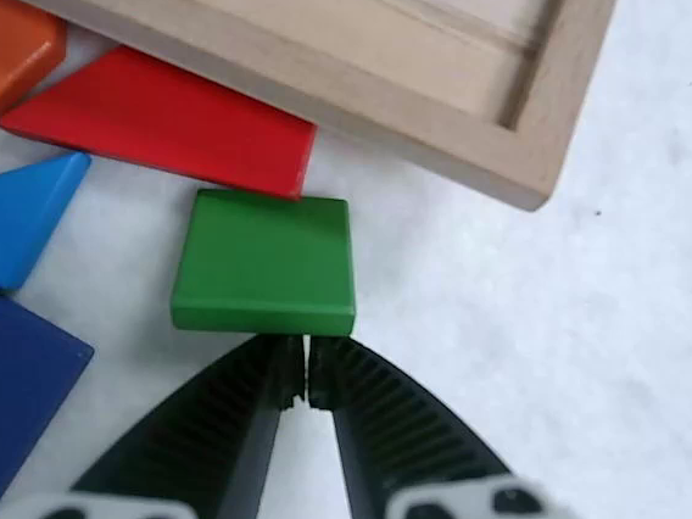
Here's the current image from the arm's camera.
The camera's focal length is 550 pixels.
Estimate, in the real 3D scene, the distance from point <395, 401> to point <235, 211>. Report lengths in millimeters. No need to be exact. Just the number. 56
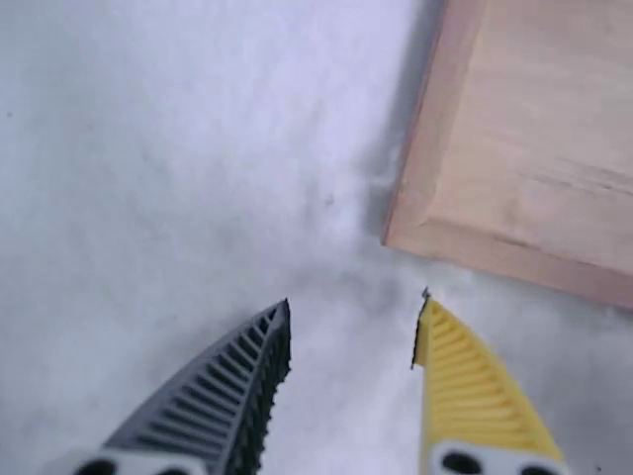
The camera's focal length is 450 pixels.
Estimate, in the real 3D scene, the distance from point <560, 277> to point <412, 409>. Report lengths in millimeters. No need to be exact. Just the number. 57
